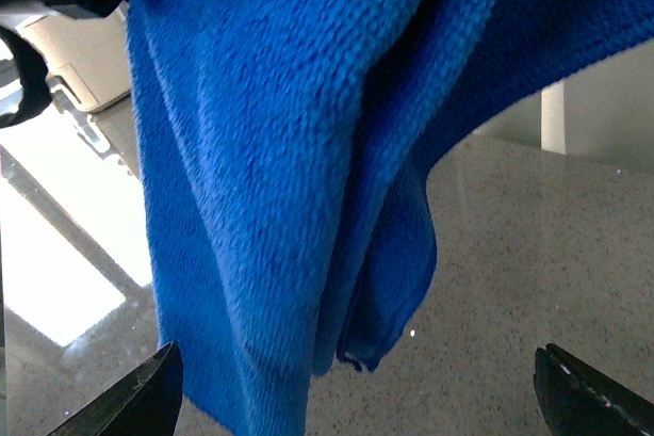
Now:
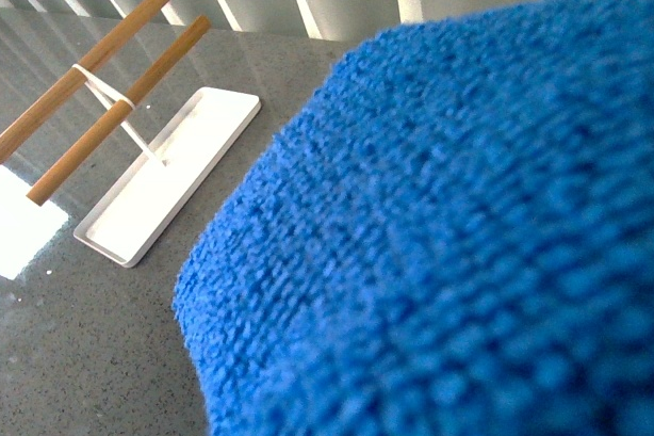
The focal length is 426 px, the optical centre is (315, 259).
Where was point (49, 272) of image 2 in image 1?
hidden
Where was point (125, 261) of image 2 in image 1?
hidden
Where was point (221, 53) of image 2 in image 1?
hidden
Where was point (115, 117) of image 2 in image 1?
hidden
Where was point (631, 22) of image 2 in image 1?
out of view
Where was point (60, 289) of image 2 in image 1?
hidden
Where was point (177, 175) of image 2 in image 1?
hidden
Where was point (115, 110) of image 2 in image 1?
hidden
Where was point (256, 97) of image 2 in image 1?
hidden
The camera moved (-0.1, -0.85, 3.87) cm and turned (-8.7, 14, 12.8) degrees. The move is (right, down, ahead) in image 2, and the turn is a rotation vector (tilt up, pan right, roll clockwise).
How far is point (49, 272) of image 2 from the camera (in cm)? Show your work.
Match in image 1: hidden, so can't triangulate
Depth ~ 46.9 cm
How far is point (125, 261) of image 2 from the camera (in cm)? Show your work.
Match in image 1: hidden, so can't triangulate
Depth ~ 42.9 cm
